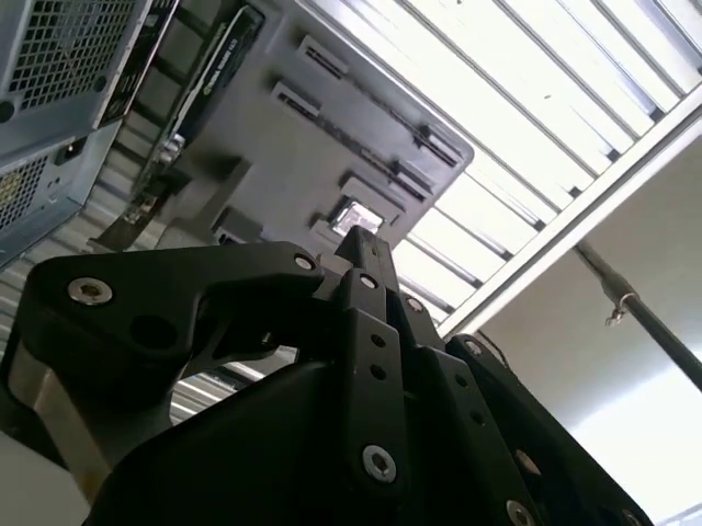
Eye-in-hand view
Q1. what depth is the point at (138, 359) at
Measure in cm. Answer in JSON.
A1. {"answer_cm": 6.4}

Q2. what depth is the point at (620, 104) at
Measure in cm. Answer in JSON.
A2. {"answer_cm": 33.4}

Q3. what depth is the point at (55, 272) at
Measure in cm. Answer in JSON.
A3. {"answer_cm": 7.0}

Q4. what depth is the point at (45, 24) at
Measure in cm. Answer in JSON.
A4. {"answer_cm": 18.1}

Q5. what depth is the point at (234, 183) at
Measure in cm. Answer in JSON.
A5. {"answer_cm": 31.4}

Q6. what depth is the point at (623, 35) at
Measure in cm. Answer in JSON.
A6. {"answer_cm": 30.9}

